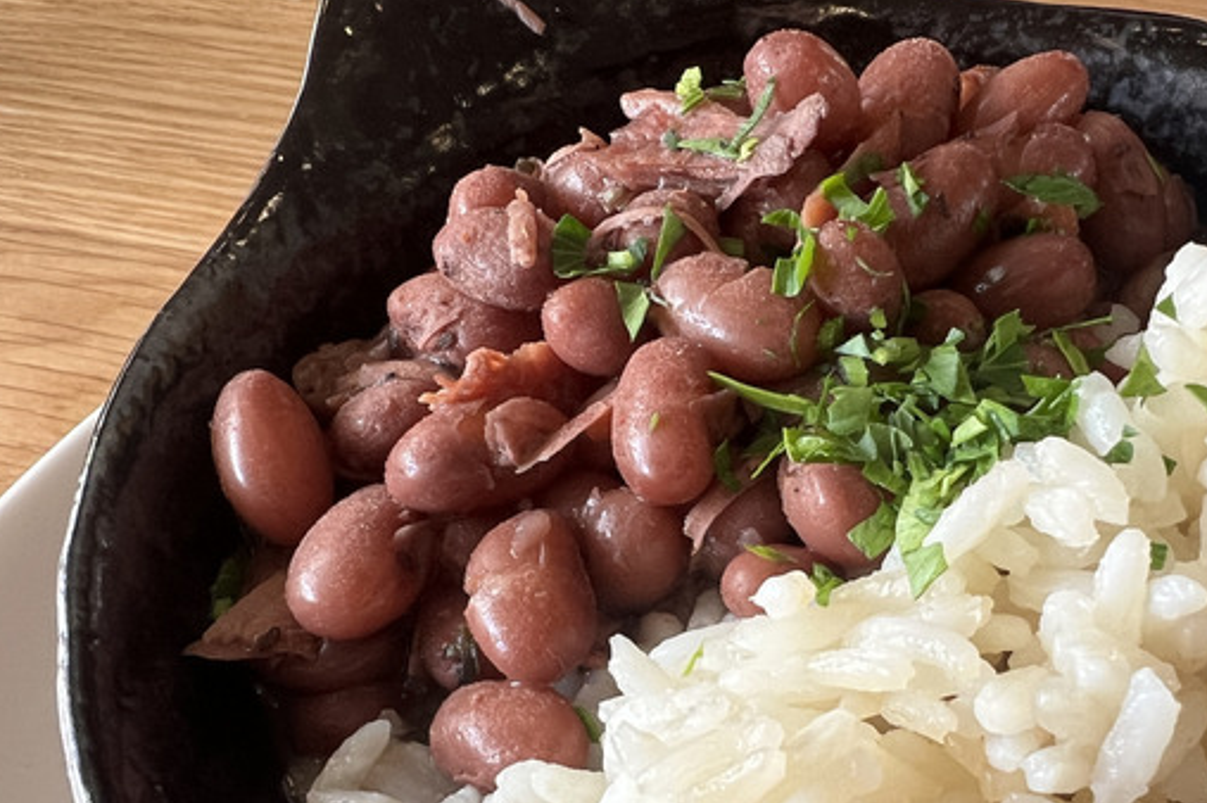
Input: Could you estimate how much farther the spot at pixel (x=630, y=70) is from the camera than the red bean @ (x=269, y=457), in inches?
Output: 1.6 in
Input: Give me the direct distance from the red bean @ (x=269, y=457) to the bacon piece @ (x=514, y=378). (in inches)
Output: 0.9 in
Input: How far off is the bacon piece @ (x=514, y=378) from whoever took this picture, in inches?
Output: 7.3 in
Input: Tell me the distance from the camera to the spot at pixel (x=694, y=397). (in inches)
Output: 6.9 in
